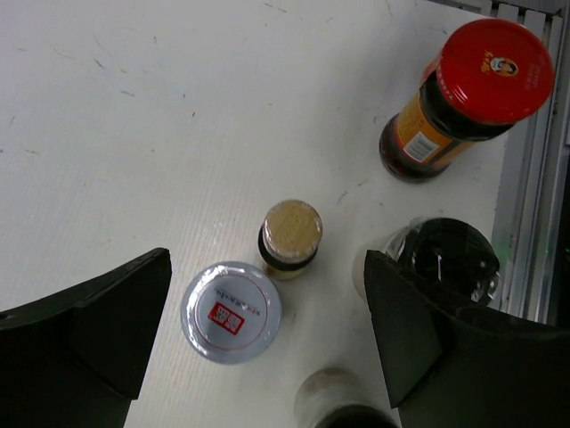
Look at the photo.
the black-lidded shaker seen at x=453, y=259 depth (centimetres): 20.0
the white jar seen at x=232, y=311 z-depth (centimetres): 21.0
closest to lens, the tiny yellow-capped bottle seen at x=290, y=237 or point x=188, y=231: tiny yellow-capped bottle seen at x=290, y=237
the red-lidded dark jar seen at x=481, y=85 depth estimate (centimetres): 19.8
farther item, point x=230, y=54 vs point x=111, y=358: point x=230, y=54
